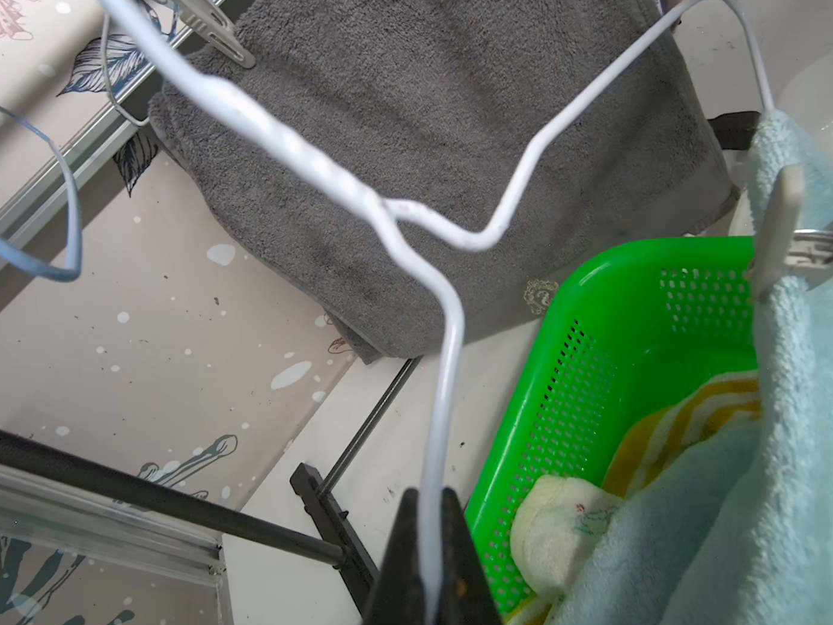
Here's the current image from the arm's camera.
Operator: Are the gripper fingertips closer than 500 millimetres to the dark grey towel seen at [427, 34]?
Options: No | Yes
Robot: Yes
